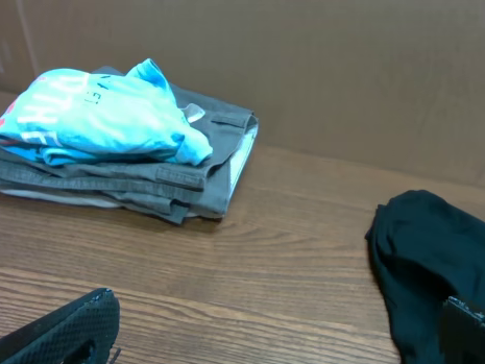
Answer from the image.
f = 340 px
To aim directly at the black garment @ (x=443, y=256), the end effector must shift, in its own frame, down.
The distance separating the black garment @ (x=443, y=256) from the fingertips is 336 mm.
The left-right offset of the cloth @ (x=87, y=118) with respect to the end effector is 192 mm to the left.
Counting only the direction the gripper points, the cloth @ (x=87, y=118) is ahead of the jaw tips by 256 mm.
